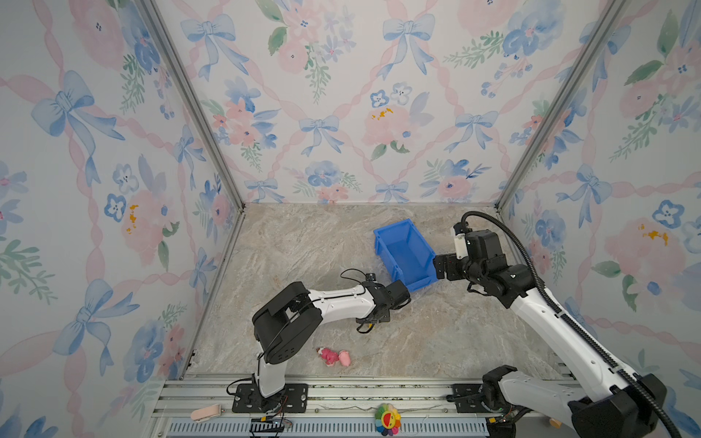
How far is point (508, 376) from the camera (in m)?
0.642
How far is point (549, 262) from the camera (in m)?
0.956
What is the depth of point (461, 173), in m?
1.128
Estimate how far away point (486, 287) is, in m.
0.558
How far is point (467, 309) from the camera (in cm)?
92.3
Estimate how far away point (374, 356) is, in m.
0.829
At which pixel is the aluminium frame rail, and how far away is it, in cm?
(428, 401), 76.8 cm
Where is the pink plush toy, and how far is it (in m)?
(330, 357), 0.793 m
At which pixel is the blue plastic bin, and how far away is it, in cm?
(400, 247), 107.5 cm
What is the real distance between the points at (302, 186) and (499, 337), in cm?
92.9
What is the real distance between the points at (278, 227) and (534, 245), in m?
1.014
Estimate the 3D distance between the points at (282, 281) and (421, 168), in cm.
70.6
